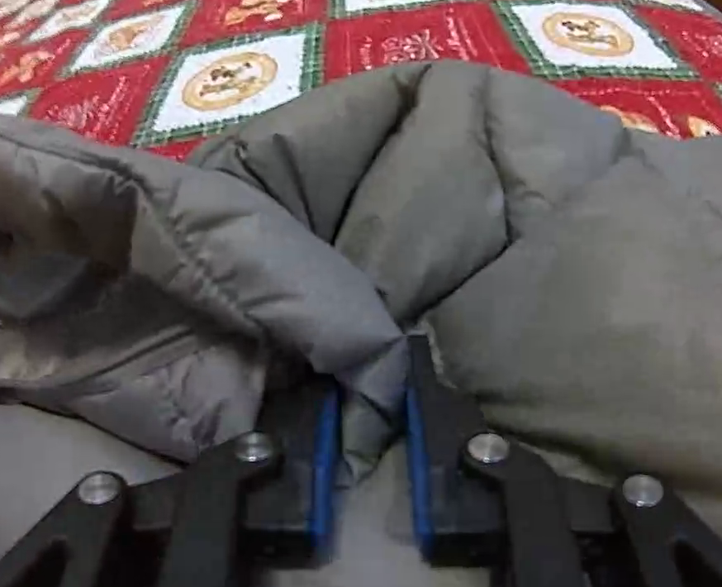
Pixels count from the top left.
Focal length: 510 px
The range from the camera to point (444, 37) is 239 millimeters.
Given point (79, 127) and point (675, 312), the farther one from the lens is point (79, 127).
Depth-wise, of point (566, 397) and point (407, 247), the nearer is point (566, 397).
